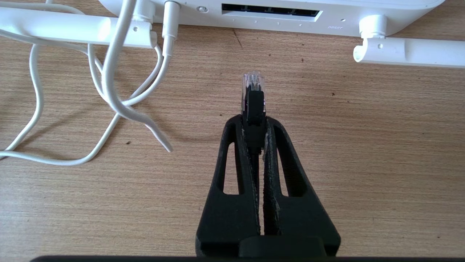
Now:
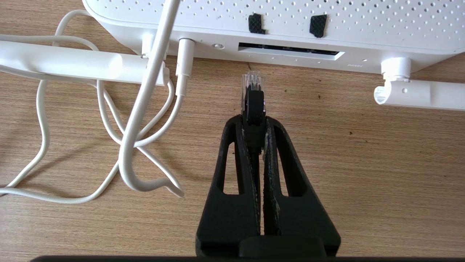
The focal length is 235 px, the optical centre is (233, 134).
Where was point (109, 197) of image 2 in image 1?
[103, 159]
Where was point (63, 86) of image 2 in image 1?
[56, 55]
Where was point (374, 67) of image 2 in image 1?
[353, 27]
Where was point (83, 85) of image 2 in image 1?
[75, 53]
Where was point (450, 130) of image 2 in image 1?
[428, 89]
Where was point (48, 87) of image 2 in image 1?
[40, 56]
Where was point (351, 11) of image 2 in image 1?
out of view
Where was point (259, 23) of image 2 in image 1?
out of view
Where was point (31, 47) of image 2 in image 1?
[21, 11]
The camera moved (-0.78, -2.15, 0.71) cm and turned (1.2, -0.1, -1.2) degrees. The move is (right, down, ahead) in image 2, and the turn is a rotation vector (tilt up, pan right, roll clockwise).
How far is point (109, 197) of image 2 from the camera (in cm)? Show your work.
In image 1: (103, 159)
Lens distortion: small
Without the rotation = (103, 159) rotated by (-1.2, 0.1, 1.2) degrees = (103, 161)
Disparity in y = 161 - 197 = -36 px
Pixels from centre = 161 - 134 = 27 px
Depth = (focal length * move down - pixels from centre * move ahead) / disparity = (235 * (-2.15) - 27 * 0.71) / (-36) = (-505.25 - 19.17) / (-36) = -524.42 / (-36) = 14.6 cm
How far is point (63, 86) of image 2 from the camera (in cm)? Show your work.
In image 1: (56, 55)
Lens distortion: small
Without the rotation = (56, 55) rotated by (-1.2, 0.1, 1.2) degrees = (59, 57)
Disparity in y = 57 - 86 = -29 px
Pixels from centre = 57 - 134 = -77 px
Depth = (focal length * move down - pixels from centre * move ahead) / disparity = (235 * (-2.15) - (-77) * 0.71) / (-29) = (-505.25 - (-54.67)) / (-29) = -450.58 / (-29) = 15.5 cm
